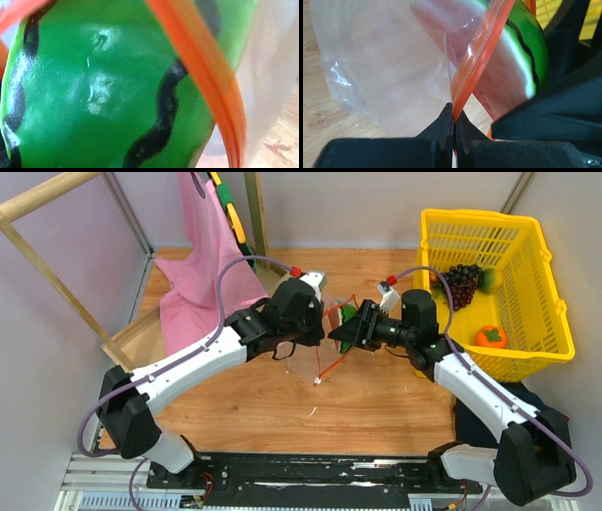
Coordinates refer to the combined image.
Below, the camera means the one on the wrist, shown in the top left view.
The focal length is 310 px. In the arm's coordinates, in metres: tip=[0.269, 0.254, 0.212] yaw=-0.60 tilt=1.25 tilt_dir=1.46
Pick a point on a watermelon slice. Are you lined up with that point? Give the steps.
Watermelon slice: at (108, 101)
Going straight down, the gripper lands at: (290, 147)
Gap right in the image ≈ 0.063 m (as if seen from straight overhead; perspective puts the point's pixel left of the landing spot)
Gap up in the image ≈ 0.013 m
Image right, in the arm's axes = (cos(yaw), sin(yaw)) = (cos(-0.60), sin(-0.60)) = (0.825, -0.565)
Image up, in the arm's axes = (-sin(yaw), cos(yaw)) = (0.565, 0.825)
Move = gap right · image right + gap up · image up = 0.063 · (0.825, -0.565) + 0.013 · (0.565, 0.825) = (0.059, -0.025) m
Target = tip + move = (0.269, 0.254) + (0.059, -0.025) = (0.328, 0.229) m
Distance to move = √(0.059² + (-0.025)²) = 0.064 m
Lined up (within 0.02 m)? 0.064 ≥ 0.02, so no
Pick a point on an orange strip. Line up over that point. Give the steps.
Orange strip: at (189, 45)
Going straight down, the gripper lands at: (290, 147)
Gap right in the image ≈ 0.080 m (as if seen from straight overhead; perspective puts the point's pixel left of the landing spot)
Gap up in the image ≈ 0.025 m
Image right, in the arm's axes = (cos(yaw), sin(yaw)) = (cos(-0.60), sin(-0.60)) = (0.825, -0.565)
Image up, in the arm's axes = (-sin(yaw), cos(yaw)) = (0.565, 0.825)
Move = gap right · image right + gap up · image up = 0.080 · (0.825, -0.565) + 0.025 · (0.565, 0.825) = (0.080, -0.025) m
Target = tip + move = (0.269, 0.254) + (0.080, -0.025) = (0.349, 0.229) m
Distance to move = √(0.080² + (-0.025)²) = 0.084 m
Lined up before moving (within 0.02 m)? 0.084 ≥ 0.02, so no
